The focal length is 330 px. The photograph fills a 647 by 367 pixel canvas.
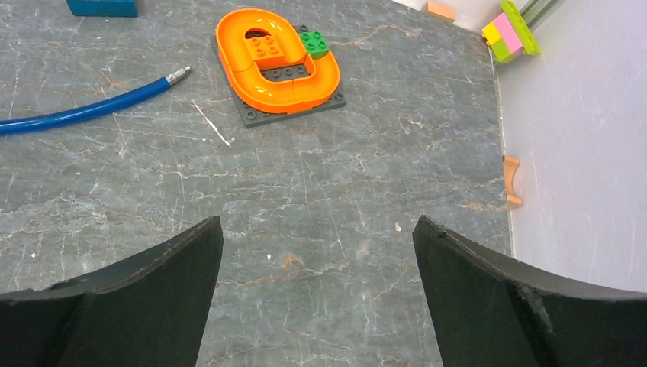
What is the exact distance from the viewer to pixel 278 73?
38.6 cm

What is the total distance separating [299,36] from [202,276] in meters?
0.348

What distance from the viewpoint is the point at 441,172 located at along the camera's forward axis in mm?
409

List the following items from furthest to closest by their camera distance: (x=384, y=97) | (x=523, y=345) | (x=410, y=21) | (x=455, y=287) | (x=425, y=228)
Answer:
(x=410, y=21) > (x=384, y=97) > (x=425, y=228) > (x=455, y=287) > (x=523, y=345)

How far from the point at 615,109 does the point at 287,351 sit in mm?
429

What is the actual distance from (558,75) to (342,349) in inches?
18.03

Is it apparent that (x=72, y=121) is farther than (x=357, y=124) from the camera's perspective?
No

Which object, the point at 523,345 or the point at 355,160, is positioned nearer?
the point at 523,345

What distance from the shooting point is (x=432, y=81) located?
471 millimetres

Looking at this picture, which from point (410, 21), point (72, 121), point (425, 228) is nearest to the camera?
point (425, 228)

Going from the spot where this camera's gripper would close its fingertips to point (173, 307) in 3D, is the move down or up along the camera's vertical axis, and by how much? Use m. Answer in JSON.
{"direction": "down", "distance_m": 0.020}

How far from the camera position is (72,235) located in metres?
0.277

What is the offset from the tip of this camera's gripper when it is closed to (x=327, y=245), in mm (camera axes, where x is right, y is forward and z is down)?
(7, 183, 45)

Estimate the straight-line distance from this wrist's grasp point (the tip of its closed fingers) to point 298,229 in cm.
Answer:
18.6

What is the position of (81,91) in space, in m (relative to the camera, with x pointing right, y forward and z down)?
(-0.242, 0.329, -0.094)

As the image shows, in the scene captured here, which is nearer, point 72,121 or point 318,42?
point 72,121

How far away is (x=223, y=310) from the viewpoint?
28.5 centimetres

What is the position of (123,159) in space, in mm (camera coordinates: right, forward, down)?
(-190, 313, -24)

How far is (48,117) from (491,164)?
1.634 feet

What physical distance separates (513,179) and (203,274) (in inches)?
18.88

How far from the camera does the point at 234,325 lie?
0.283 meters

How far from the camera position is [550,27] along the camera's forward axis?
490 mm

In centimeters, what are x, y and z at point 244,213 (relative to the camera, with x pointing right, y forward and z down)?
(-7.6, 32.4, 2.8)

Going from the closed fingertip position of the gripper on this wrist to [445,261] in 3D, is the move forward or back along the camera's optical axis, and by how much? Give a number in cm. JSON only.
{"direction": "back", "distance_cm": 3.8}

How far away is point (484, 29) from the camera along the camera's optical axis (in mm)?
537

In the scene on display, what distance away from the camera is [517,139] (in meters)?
0.492

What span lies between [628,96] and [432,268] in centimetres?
38.8
